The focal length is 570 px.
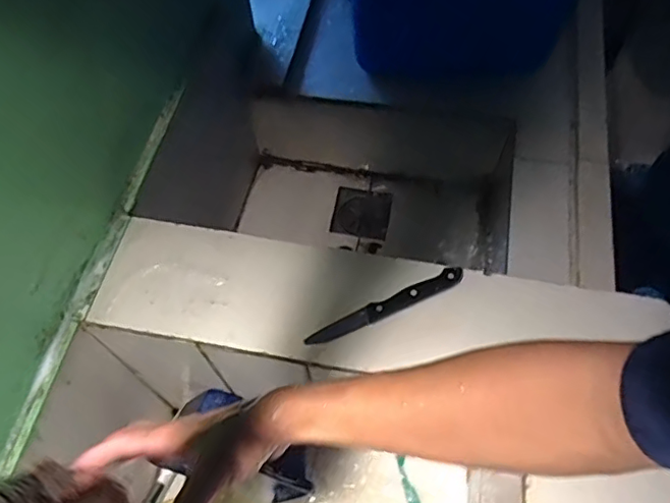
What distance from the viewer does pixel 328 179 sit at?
1.159 m

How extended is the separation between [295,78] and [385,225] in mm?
313

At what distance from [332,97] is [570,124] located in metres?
0.397

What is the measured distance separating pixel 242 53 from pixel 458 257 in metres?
0.528

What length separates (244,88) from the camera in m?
1.008

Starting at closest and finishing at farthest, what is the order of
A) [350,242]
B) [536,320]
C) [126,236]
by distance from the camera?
[536,320] < [126,236] < [350,242]

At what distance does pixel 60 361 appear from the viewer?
0.594 m

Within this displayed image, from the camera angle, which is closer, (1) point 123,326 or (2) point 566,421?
(2) point 566,421

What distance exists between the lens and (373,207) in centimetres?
110.0

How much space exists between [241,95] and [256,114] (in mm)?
53

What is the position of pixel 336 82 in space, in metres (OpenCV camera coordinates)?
(0.003, -0.297, 1.008)

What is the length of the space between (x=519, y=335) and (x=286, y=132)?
2.148 feet

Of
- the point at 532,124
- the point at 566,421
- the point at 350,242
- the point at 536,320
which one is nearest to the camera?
the point at 566,421

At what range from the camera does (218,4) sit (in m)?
0.944

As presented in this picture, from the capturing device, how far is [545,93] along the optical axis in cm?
95.4

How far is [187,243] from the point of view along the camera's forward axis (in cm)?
65.1

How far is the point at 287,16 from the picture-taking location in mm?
1072

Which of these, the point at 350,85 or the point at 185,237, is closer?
the point at 185,237

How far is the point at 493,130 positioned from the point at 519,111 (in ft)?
0.173

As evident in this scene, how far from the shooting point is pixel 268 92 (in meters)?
1.012

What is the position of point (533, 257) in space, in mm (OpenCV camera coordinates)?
(279, 8, 808)

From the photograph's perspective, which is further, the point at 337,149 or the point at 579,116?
the point at 337,149

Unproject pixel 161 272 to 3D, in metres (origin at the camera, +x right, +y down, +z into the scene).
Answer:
(-0.194, 0.023, 0.639)
